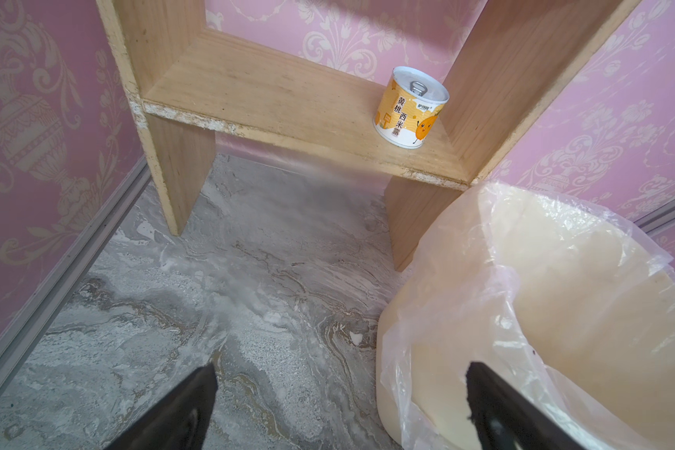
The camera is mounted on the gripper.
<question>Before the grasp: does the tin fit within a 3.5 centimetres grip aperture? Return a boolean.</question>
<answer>False</answer>
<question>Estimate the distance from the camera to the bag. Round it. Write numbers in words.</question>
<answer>Thirty-four centimetres</answer>
